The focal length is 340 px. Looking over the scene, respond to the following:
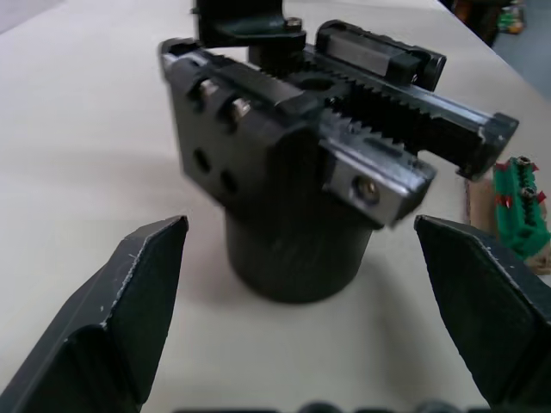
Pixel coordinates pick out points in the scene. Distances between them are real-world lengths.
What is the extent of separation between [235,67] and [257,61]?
0.020 metres

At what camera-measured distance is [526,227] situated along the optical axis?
11.4 cm

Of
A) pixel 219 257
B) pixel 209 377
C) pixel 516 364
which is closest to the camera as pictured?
pixel 516 364

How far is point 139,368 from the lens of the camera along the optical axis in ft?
0.214

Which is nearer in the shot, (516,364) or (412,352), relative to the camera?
(516,364)

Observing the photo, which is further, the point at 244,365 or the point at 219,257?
the point at 219,257

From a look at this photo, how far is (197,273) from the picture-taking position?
0.368ft

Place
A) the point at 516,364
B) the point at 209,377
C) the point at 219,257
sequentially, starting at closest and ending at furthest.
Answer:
the point at 516,364
the point at 209,377
the point at 219,257

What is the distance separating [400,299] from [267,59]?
0.271ft

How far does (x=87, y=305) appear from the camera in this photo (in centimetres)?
5.9

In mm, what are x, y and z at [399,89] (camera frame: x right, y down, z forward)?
(28, -27, 77)

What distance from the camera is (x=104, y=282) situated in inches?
2.49

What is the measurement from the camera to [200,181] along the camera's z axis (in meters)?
0.087

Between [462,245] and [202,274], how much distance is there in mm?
76

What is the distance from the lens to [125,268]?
6.6 centimetres

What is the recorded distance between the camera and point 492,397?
67 mm

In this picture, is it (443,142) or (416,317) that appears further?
(416,317)

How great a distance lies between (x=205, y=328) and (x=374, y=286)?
5.5 centimetres

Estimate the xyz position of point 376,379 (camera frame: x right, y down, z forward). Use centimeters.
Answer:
(2.7, 4.6, 9.0)

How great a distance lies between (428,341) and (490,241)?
4.0cm

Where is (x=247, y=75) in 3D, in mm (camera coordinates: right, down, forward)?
(-6, -27, 70)

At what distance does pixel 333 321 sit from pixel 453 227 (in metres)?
0.044

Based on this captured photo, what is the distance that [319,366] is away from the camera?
0.093 meters
